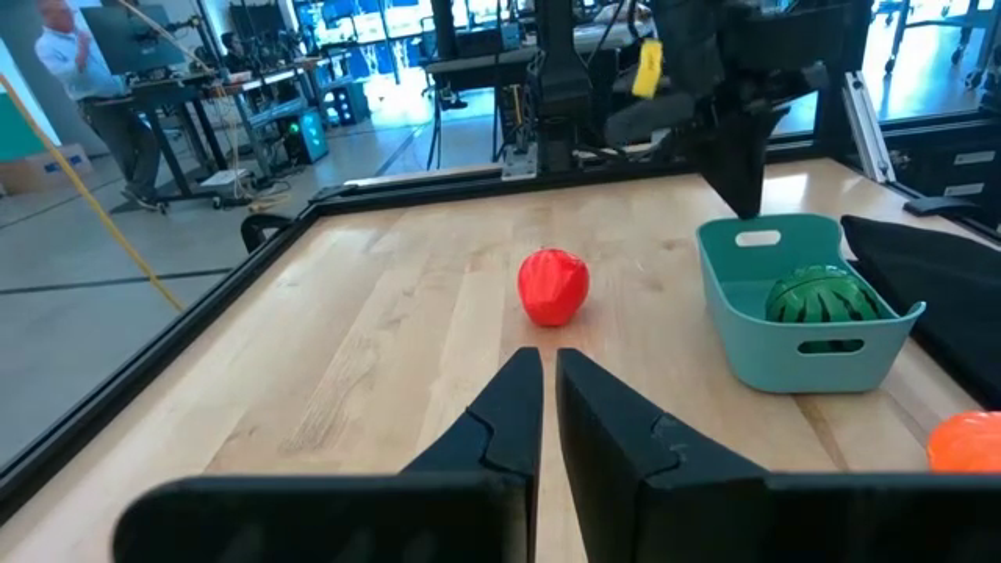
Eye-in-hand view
If the arm drove the camera straight at either of the orange ball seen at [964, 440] or the red fruit seen at [554, 282] at the same speed, which would leave more time to stop before impact? -> the red fruit
Which way should a wrist camera swing, right or left, to re-center its view from the orange ball to the red fruit seen at [554, 282]? -> left
If the image were rotated 90 degrees clockwise, would the red fruit seen at [554, 282] be above or below the orange ball? -> above
If a torch held at the camera lights two identical objects, which ends up lit more strongly, the orange ball or the red fruit seen at [554, 282]? -> the orange ball
If a waterline drawn on the image rose steadily from its bottom edge, which of the orange ball or the red fruit seen at [554, 282] would it reach last? -> the red fruit
If the photo were a map with north at the top, would the red fruit seen at [554, 282] be north of the orange ball? -> yes
